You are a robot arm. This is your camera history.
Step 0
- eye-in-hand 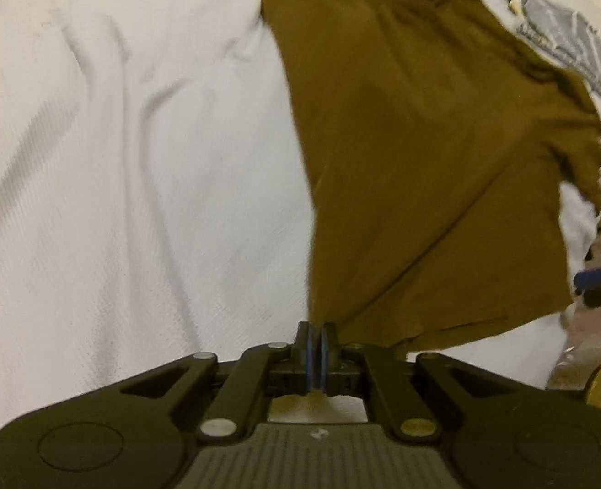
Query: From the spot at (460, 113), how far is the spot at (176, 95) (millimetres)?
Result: 243 millimetres
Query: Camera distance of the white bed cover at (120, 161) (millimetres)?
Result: 193 millimetres
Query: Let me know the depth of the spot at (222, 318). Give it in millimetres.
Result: 181 millimetres
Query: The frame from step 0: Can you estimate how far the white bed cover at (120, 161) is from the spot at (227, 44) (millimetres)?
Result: 142 millimetres
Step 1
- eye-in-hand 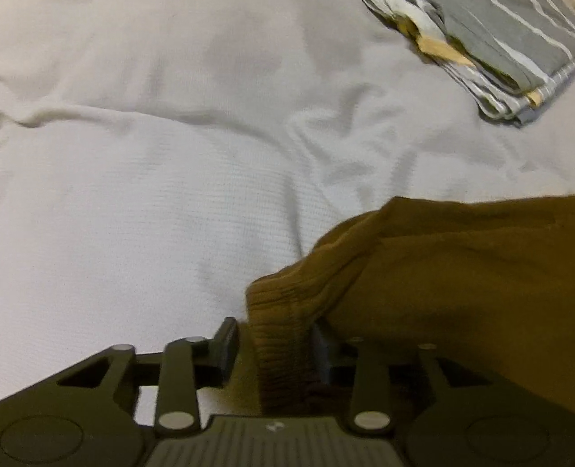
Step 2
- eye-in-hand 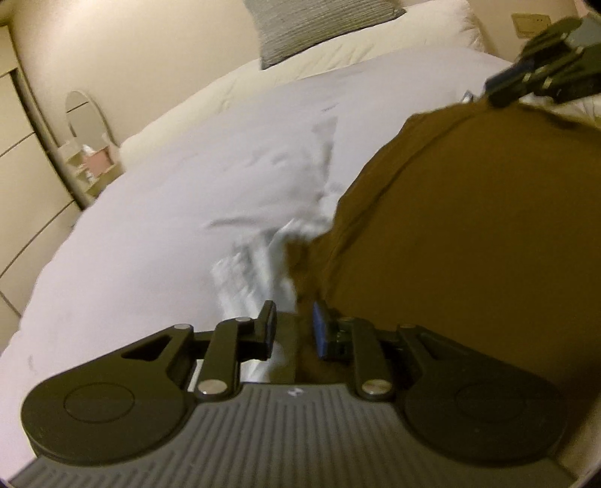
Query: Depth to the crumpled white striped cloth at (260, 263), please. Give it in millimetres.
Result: 208 millimetres
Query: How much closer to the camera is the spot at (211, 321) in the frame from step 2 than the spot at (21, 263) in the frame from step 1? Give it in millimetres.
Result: 40 millimetres
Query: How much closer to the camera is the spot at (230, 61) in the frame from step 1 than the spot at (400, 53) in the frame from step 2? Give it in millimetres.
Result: 202 millimetres
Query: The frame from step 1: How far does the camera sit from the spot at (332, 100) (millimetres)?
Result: 286 millimetres
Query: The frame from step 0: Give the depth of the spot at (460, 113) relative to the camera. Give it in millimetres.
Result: 275 millimetres
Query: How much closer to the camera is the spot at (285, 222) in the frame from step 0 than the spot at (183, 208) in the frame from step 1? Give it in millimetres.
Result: 44 millimetres
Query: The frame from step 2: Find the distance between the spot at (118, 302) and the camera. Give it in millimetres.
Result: 239 millimetres
